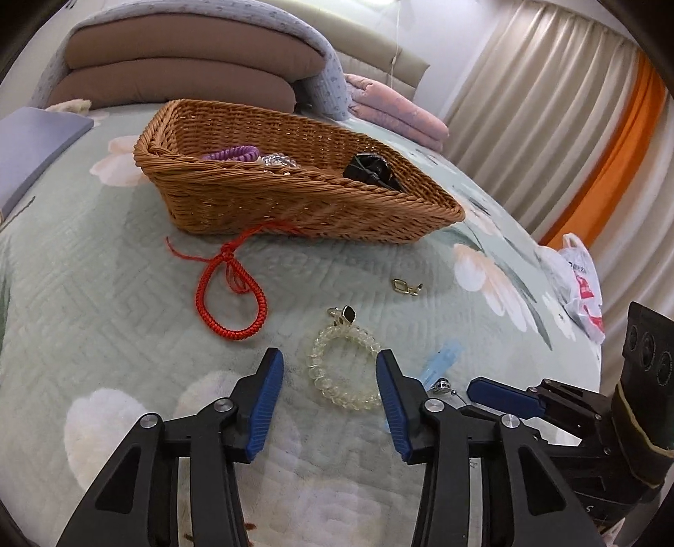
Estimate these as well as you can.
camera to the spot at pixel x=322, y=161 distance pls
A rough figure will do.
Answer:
31 centimeters.
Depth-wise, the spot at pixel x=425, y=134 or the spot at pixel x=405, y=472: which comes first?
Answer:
The spot at pixel x=405, y=472.
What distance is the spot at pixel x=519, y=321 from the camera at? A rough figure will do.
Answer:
28 centimeters.
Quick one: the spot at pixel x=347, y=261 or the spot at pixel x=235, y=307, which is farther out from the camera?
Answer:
The spot at pixel x=347, y=261.
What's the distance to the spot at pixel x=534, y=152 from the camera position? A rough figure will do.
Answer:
126 centimeters.
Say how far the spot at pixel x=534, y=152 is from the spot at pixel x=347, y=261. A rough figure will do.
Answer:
190 centimeters.
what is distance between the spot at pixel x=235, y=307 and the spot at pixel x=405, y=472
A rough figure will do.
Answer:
13 centimeters.
